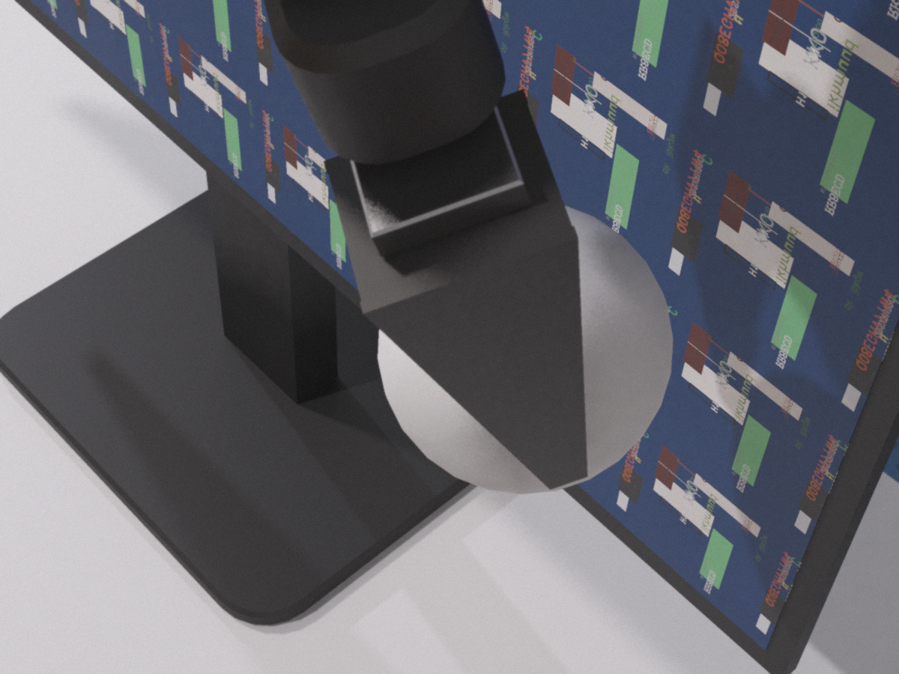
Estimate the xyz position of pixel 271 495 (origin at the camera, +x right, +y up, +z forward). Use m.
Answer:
(-0.080, -0.071, 0.751)

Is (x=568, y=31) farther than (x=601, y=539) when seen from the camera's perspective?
No

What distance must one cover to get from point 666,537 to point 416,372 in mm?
227

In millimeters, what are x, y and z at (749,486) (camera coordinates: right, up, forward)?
(91, -45, 505)

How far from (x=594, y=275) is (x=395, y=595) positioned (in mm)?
404

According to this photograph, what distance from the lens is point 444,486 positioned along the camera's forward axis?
2.484ft

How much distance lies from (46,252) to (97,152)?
0.238ft

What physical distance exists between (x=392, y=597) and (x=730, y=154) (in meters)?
0.358

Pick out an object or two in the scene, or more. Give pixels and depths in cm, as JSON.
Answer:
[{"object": "monitor", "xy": [633, 141], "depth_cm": 45.6}]

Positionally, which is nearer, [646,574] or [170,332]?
[646,574]

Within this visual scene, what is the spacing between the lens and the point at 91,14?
2.268 feet

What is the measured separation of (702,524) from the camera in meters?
0.539

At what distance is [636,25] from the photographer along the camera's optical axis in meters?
0.428

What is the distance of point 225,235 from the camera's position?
737mm

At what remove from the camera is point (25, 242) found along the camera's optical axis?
850mm

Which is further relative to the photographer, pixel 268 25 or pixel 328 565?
pixel 328 565

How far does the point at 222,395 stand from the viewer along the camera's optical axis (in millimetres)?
783

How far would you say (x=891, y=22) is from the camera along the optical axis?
0.362m
